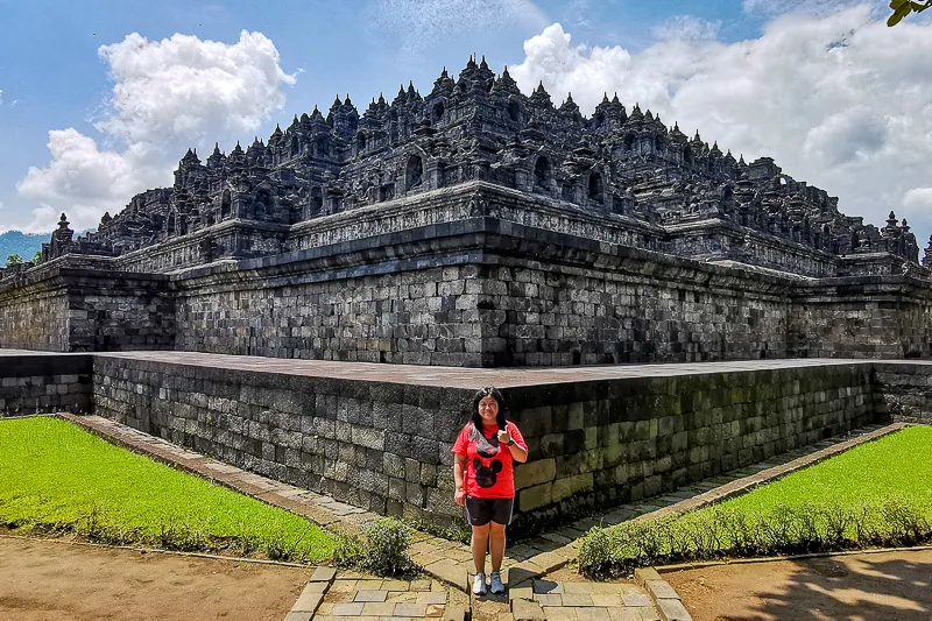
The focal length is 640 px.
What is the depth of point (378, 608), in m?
3.863
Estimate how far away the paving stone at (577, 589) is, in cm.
415.2
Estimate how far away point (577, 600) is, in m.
3.973
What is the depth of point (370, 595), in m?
4.039
